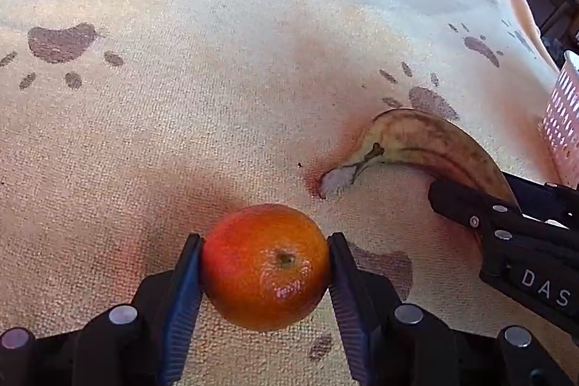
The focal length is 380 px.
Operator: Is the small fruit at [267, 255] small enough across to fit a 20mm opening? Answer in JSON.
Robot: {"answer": false}
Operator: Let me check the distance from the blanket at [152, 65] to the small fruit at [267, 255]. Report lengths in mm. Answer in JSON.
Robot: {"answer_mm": 131}
